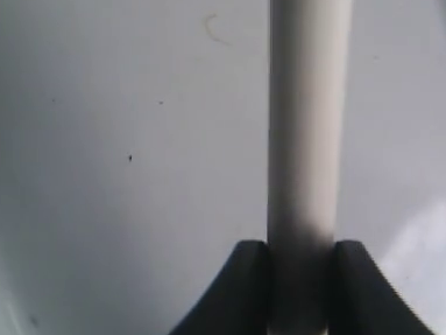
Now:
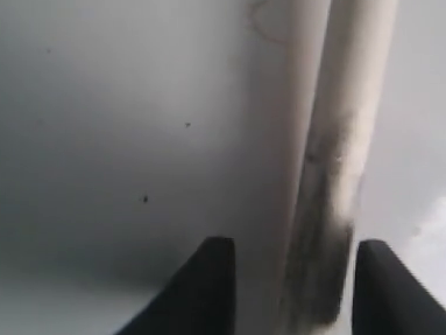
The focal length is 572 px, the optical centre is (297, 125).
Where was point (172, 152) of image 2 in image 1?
[149, 127]
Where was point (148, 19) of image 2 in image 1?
[129, 26]
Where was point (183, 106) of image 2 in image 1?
[156, 92]
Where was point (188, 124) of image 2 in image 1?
[160, 106]
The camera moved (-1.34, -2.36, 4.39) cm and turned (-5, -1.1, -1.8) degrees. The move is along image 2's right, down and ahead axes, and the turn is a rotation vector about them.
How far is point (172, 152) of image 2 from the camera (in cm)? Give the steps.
In image 1: (149, 127)
Lens distortion: small
Corrected for the turn = (149, 127) rotated by (5, 1.1, 1.8) degrees = (161, 73)
Shift in y = 73 - 152 = -79 px
Pixels from centre = 73 - 125 = -52 px
Depth = (focal length * move down - pixels from centre * move ahead) / shift = (572 * (-2.36) - (-52) * 4.39) / (-79) = (-1349.92 - (-228.28)) / (-79) = -1121.64 / (-79) = 14.2 cm
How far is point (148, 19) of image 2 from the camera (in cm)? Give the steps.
In image 1: (129, 26)
Lens distortion: small
Corrected for the turn = (129, 26) rotated by (5, 1.1, 1.8) degrees = (142, -31)
Shift in y = -31 - 19 = -50 px
Pixels from centre = -31 - 125 = -156 px
Depth = (focal length * move down - pixels from centre * move ahead) / shift = (572 * (-2.36) - (-156) * 4.39) / (-50) = (-1349.92 - (-684.84)) / (-50) = -665.08 / (-50) = 13.3 cm
